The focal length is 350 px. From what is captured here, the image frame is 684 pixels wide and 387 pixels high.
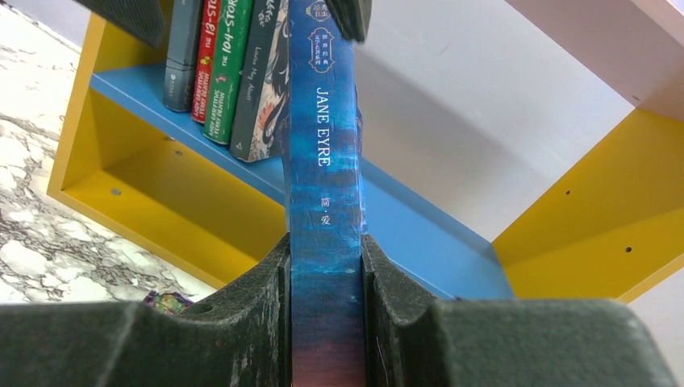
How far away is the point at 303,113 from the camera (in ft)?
0.409

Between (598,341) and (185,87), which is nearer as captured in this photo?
(598,341)

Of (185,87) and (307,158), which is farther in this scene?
(185,87)

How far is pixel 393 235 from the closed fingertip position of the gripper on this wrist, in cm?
22.6

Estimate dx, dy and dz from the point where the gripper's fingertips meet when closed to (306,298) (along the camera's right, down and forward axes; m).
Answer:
(-0.005, 0.014, -0.039)

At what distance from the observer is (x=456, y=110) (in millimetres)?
548

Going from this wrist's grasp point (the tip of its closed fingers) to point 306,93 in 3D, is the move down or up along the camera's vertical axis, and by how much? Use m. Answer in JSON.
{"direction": "up", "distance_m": 0.055}

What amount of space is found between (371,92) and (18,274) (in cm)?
46.7

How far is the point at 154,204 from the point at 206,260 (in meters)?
0.090

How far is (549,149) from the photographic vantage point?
55.7 centimetres

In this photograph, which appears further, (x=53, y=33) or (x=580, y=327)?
(x=53, y=33)

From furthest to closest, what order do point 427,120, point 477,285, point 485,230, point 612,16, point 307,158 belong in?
point 485,230
point 427,120
point 477,285
point 612,16
point 307,158

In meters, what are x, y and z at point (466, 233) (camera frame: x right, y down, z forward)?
(0.175, 0.054, 0.501)

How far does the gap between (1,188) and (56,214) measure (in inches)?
1.96

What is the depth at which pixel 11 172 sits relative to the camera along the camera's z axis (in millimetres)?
335

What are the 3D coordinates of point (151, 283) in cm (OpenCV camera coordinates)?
(-18.5, 8.4, 33.2)

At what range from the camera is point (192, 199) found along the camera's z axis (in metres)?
0.432

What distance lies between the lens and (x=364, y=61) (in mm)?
534

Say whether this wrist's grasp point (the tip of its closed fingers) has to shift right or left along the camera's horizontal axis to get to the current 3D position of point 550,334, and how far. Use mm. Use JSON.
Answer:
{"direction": "right", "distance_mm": 26}

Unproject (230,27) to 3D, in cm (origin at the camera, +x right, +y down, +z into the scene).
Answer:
(-8.7, -12.8, 26.4)

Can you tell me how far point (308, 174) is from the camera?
0.120 metres

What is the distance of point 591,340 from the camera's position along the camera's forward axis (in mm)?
32

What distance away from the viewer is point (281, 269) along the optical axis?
10.1 centimetres

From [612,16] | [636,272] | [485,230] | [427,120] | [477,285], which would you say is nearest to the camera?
[612,16]

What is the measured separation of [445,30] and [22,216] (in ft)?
1.771

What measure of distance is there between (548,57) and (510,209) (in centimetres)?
24.8

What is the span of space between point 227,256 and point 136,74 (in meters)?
0.206
